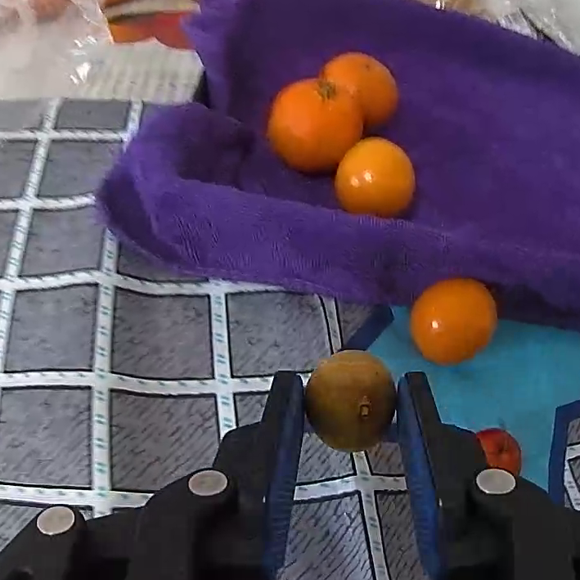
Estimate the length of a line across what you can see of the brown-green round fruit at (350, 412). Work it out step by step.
Physical size ≈ 2.4 cm
Opposite edges: (350, 351), (350, 451)
Size in the image = 451 - 351 = 100 px
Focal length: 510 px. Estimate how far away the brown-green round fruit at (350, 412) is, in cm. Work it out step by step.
Distance = focal length * physical size / size in the image = 510 * 2.4 / 100 = 12.2 cm
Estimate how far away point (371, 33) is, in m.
0.299
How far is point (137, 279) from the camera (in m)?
0.175
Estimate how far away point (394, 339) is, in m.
0.190
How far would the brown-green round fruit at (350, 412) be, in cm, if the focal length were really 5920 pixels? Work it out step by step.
Distance = focal length * physical size / size in the image = 5920 * 2.4 / 100 = 142.1 cm
